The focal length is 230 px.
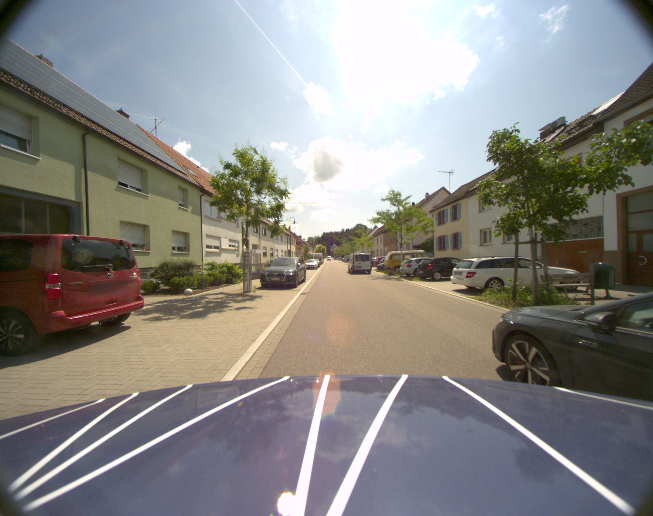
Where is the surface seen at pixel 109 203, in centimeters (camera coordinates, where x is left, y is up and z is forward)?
(956, 250, 1006)

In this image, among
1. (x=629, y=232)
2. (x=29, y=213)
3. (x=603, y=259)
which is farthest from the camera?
(x=603, y=259)

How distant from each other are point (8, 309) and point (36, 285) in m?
0.47

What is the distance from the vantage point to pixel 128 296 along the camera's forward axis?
486 centimetres

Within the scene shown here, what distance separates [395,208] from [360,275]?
267 inches

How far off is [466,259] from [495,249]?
400 cm

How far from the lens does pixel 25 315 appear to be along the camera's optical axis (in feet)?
11.1

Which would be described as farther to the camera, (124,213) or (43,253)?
(124,213)

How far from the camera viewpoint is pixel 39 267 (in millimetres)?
3479

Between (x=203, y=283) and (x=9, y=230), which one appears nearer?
(x=9, y=230)

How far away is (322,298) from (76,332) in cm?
714

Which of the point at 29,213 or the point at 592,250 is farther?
the point at 592,250

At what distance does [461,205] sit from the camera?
22232 millimetres

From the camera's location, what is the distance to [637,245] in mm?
9495

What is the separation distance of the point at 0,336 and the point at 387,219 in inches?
780

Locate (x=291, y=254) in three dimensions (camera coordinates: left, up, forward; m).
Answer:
(8.30, 1.45, 51.84)

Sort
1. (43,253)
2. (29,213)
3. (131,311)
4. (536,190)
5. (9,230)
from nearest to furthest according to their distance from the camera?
(43,253) < (131,311) < (536,190) < (9,230) < (29,213)

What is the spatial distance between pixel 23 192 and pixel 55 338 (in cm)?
735

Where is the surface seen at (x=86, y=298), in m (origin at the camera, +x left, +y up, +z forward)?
(4.10, -0.64, 3.90)

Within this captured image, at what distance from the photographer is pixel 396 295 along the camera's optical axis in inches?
399

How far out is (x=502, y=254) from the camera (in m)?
17.0

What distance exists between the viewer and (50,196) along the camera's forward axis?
794 centimetres

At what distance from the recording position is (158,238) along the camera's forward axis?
12.7 m
